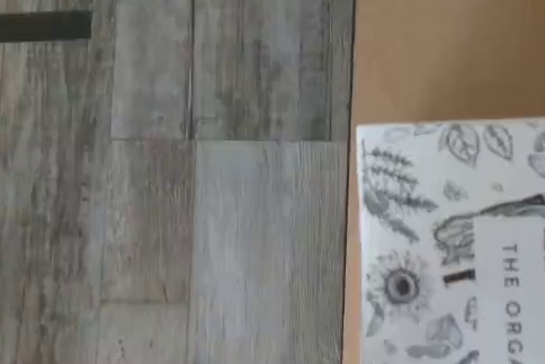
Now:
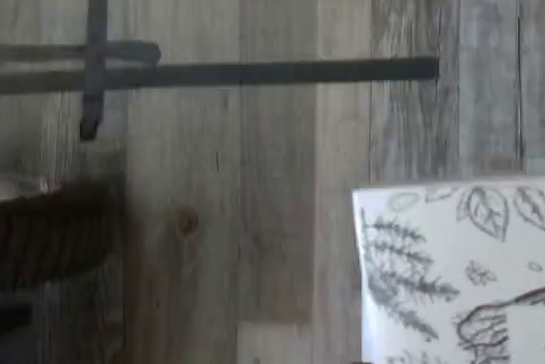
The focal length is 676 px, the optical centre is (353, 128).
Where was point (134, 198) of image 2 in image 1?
out of view
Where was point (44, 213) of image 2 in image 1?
out of view
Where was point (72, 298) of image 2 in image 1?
out of view
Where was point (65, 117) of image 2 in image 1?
out of view
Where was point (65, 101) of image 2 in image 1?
out of view
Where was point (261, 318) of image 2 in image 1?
out of view
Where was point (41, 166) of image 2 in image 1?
out of view
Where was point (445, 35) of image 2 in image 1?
out of view
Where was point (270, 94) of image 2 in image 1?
out of view
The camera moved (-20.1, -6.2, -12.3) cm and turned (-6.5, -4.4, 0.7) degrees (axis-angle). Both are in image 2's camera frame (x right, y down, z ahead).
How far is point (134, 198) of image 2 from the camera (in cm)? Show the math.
In image 1: out of view, so can't triangulate
Depth ~ 58.7 cm
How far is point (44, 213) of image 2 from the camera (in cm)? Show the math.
In image 1: out of view, so can't triangulate
Depth ~ 44.0 cm
